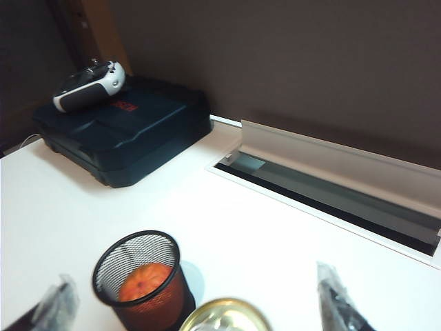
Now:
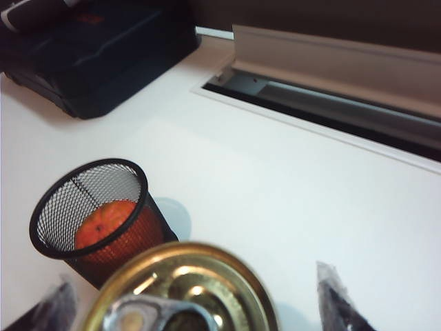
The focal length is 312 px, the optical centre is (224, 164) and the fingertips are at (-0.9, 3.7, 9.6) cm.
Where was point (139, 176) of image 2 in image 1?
[172, 246]
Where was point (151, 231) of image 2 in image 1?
[177, 289]
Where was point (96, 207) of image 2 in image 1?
[134, 266]
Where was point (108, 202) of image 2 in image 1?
[145, 263]
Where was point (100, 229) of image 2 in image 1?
[140, 286]
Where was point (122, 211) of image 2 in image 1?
[157, 272]
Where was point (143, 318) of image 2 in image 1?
out of view
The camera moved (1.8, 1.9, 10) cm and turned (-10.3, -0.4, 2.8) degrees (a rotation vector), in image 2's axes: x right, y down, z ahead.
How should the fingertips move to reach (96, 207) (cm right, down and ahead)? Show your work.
In image 1: (134, 266)
Lens distortion: small
With the camera's turn undone = (134, 266) rotated by (10.3, 0.4, -2.8) degrees = (144, 211)
Disparity in x = 144 - 96 = 48 px
Pixels from centre = 144 - 224 = -80 px
Depth = (focal length · move right - pixels from centre · move ahead) / disparity = (312 · 1.8 - (-80) · 10) / 48 = (561.6 - (-800)) / 48 = 1361.6 / 48 = 28.4 cm
Right of the camera = (x - centre x) · depth / focal length = (96 - 224) · 28.4 / 312 = -11.7 cm
Down from the camera = (y - centre y) · depth / focal length = (207 - 164) · 28.4 / 312 = 3.9 cm
Offset = (right, down, depth) - fingertips = (-11.7, 3.9, 28.4) - (-0.9, 3.7, 9.6) = (-10.8, 0.2, 18.8) cm
Is that point where the fingertips would close? no
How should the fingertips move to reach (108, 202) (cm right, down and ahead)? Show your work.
In image 1: (145, 263)
Lens distortion: small
With the camera's turn undone = (145, 263) rotated by (10.3, 0.4, -2.8) degrees = (154, 207)
Disparity in x = 154 - 108 = 46 px
Pixels from centre = 154 - 224 = -70 px
Depth = (focal length · move right - pixels from centre · move ahead) / disparity = (312 · 1.8 - (-70) · 10) / 46 = (561.6 - (-700)) / 46 = 1261.6 / 46 = 27.4 cm
Right of the camera = (x - centre x) · depth / focal length = (108 - 224) · 27.4 / 312 = -10.2 cm
Down from the camera = (y - centre y) · depth / focal length = (202 - 164) · 27.4 / 312 = 3.3 cm
Offset = (right, down, depth) - fingertips = (-10.2, 3.3, 27.4) - (-0.9, 3.7, 9.6) = (-9.3, -0.4, 17.8) cm
Is that point where the fingertips would close? no
